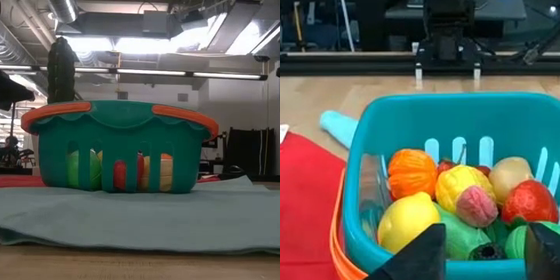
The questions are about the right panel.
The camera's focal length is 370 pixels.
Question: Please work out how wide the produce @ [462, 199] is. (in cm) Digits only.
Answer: 3.0

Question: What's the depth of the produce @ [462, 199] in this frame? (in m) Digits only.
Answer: 0.273

